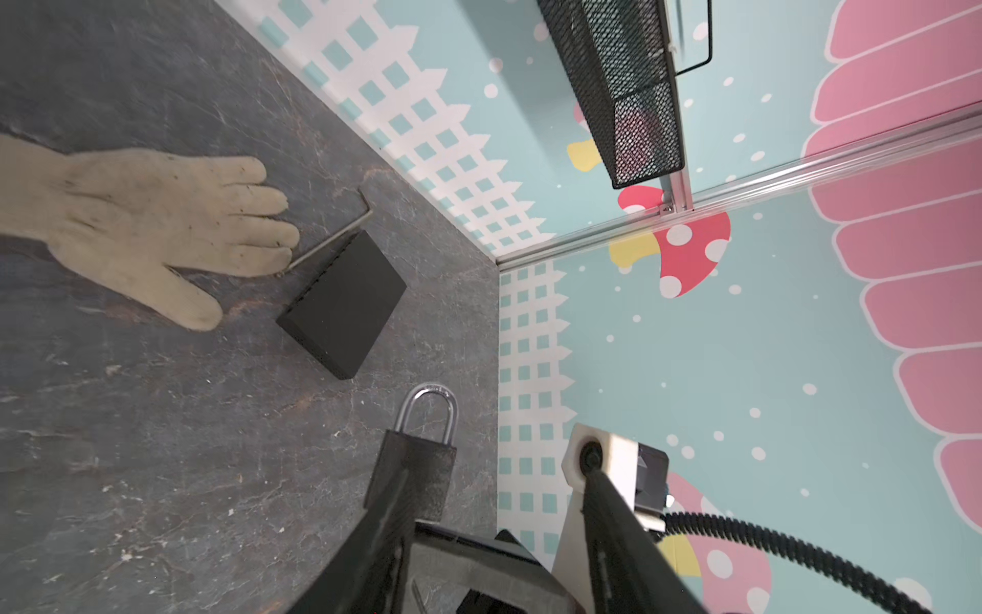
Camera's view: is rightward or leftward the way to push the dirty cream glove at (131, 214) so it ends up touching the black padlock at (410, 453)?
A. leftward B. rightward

B.

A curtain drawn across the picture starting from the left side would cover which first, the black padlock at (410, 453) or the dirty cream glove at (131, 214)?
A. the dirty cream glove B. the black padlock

A.

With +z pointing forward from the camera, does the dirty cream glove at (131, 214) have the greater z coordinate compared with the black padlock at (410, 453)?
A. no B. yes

B.

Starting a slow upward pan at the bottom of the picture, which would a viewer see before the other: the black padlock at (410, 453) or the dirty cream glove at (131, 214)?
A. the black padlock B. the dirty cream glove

A.

